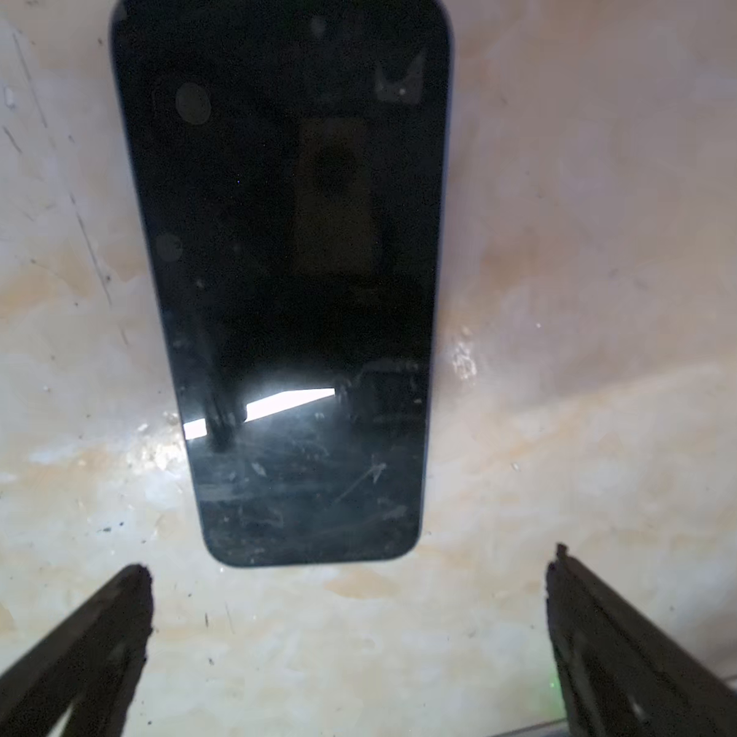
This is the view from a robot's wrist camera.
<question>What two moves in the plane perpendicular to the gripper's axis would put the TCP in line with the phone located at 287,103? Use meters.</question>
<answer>The gripper should go 0.012 meters to the left and 0.094 meters up.</answer>
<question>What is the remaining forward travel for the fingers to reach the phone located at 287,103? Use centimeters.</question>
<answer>Something like 4.2 centimeters.</answer>
